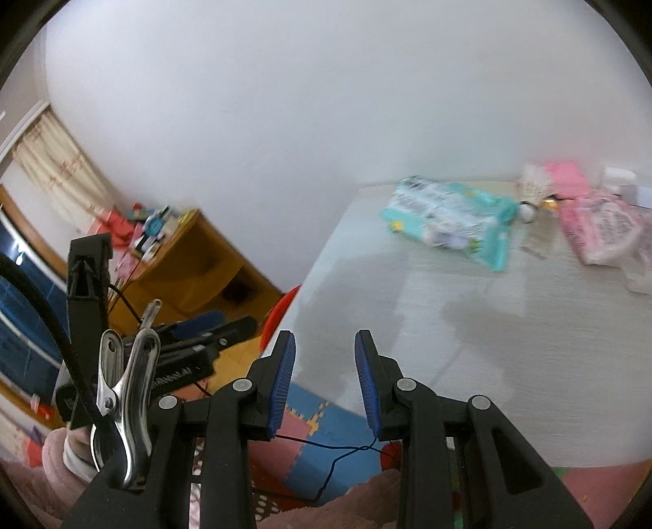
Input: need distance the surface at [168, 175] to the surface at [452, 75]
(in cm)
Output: Approximately 103.3 cm.
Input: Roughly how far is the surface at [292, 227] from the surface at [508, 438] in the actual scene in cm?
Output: Approximately 75.2 cm.
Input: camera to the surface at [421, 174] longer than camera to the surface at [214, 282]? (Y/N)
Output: N.
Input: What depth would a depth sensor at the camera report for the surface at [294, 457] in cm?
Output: Approximately 86.9 cm.
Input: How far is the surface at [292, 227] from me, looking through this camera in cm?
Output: Approximately 75.9 cm.
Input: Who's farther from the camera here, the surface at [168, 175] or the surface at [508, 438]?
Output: The surface at [168, 175].
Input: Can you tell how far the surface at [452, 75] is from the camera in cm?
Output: Approximately 22.1 cm.
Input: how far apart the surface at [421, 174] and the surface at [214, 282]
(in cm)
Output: Approximately 116.7 cm.
